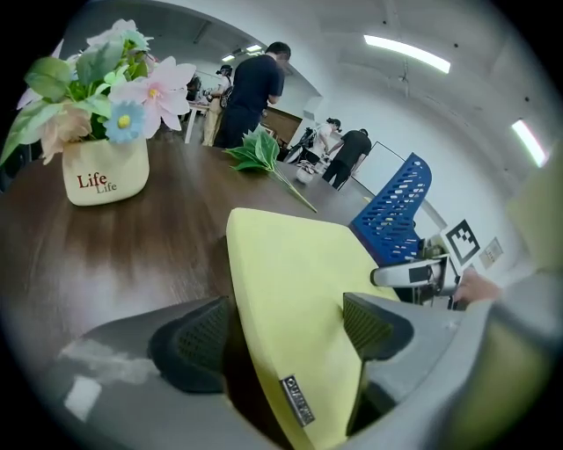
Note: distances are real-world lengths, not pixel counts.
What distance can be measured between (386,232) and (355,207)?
348 millimetres

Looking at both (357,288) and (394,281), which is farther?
(394,281)

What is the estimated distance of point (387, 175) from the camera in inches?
79.42

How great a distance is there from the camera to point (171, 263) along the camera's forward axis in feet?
0.326

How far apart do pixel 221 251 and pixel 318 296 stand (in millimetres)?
108

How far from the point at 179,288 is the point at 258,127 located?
41.6 cm

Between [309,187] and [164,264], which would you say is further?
[309,187]

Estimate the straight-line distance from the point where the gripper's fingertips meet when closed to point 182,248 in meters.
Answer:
0.119

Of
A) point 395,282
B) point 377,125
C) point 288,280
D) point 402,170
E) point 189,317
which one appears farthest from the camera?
point 377,125

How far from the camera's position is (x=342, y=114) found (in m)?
2.267

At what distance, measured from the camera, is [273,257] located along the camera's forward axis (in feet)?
0.328

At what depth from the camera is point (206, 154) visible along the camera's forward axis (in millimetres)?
278

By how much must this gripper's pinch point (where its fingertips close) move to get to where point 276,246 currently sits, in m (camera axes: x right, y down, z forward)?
(-0.016, -0.039, 0.001)

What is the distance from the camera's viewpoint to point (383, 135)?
191.8 centimetres

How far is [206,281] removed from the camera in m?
0.108

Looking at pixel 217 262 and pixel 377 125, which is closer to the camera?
pixel 217 262

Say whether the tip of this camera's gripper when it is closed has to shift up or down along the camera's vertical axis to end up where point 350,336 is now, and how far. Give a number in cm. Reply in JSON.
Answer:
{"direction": "down", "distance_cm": 1.9}

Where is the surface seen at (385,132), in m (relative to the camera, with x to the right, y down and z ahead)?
(1.936, -1.890, 1.866)

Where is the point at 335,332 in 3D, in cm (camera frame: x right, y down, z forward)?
(3.6, 7.4, 7.8)

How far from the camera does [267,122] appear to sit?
3.621m

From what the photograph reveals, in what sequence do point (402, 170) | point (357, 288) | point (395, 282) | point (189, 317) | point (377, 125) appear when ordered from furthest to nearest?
point (377, 125) > point (402, 170) > point (395, 282) > point (357, 288) > point (189, 317)

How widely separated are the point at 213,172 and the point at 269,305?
0.871 ft

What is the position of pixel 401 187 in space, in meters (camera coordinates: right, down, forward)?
(0.347, -0.126, 0.315)

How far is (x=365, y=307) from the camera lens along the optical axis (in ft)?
0.206

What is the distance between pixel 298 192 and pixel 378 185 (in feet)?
8.499

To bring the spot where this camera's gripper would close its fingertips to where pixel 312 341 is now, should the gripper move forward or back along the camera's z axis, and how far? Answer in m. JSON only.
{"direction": "back", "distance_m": 0.042}

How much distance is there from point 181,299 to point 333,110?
3797 mm
